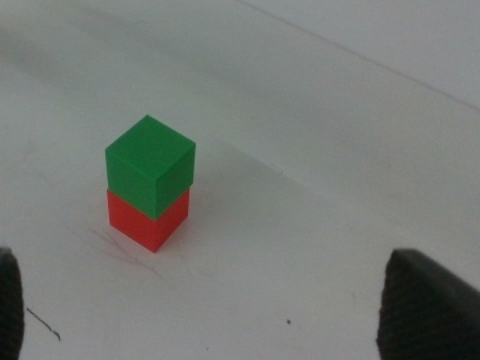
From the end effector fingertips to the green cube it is 13 in.
